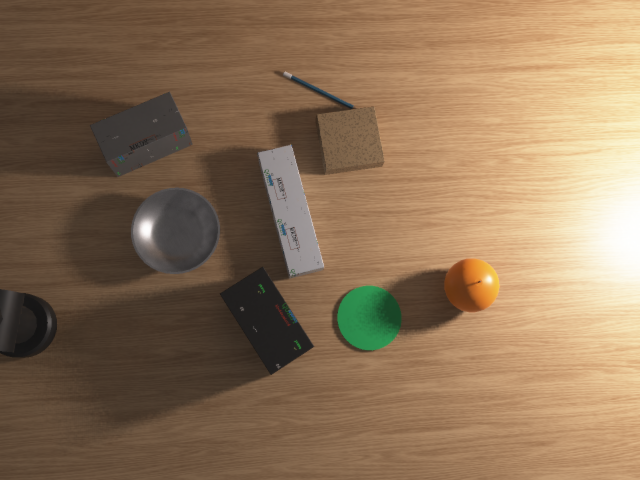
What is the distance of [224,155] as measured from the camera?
3.587 ft

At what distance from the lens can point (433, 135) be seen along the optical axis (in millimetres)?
1122

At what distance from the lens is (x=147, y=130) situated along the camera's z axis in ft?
3.320

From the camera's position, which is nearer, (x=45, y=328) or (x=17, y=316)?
(x=17, y=316)

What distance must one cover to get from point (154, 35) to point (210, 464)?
0.648m

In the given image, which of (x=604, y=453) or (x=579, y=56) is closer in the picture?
(x=604, y=453)

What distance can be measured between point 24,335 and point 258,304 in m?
0.314

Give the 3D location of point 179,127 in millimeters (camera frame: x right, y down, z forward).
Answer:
(-197, -158, 1016)

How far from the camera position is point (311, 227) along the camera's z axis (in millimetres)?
1048

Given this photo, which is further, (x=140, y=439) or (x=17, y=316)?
(x=140, y=439)

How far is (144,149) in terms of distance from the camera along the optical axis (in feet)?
3.345

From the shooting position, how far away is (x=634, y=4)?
1.187 m

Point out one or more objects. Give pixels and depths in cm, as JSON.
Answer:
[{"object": "coaster", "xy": [369, 317], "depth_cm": 106.0}]

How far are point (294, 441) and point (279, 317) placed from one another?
188 millimetres

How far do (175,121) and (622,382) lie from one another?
75.5 centimetres

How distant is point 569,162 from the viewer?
1129mm

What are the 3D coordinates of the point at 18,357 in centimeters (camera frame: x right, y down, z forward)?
(-41.4, 16.1, 99.2)

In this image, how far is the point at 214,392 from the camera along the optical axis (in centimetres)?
102.9
